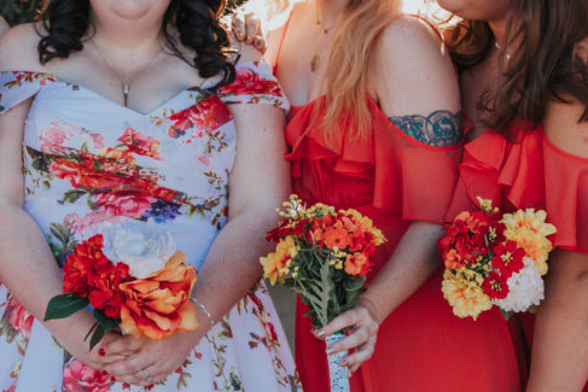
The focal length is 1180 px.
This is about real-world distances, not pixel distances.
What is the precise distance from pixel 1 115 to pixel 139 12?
0.54 meters

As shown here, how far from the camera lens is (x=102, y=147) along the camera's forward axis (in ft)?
12.0

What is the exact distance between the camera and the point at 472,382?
149 inches

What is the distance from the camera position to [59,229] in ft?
11.7

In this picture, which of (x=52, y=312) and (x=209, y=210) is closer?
(x=52, y=312)

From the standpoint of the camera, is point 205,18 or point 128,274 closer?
point 128,274

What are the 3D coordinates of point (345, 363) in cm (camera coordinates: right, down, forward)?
(15, 47, 342)

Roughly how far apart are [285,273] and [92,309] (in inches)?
22.6

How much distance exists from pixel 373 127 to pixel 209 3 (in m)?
0.72

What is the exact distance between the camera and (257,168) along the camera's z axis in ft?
12.5

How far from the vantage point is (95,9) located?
12.5ft

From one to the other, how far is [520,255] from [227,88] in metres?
1.07

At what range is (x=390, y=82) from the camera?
3.77 metres

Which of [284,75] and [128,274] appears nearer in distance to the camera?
[128,274]

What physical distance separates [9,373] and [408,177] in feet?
4.51

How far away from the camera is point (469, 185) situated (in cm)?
370

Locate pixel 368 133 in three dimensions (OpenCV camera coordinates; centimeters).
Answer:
(24, -20, 376)

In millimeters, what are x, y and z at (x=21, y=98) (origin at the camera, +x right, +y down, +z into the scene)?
(-862, -308, 3689)

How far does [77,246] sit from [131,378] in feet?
1.57

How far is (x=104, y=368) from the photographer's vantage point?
11.2 feet

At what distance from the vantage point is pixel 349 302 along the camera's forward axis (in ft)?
11.2
